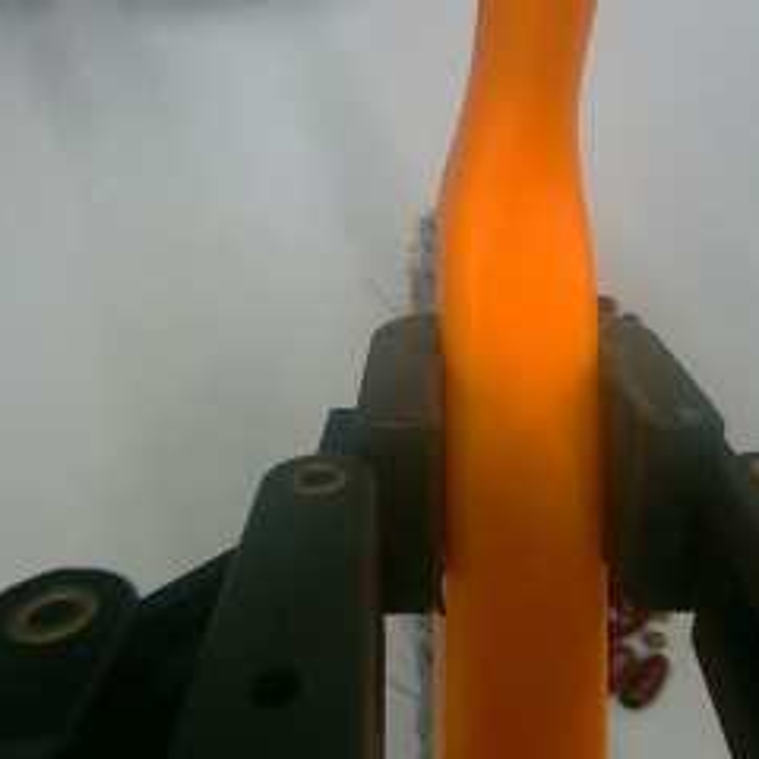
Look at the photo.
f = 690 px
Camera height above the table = 19.7 centimeters
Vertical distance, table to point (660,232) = 0.0 centimeters
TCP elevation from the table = 8.7 centimeters
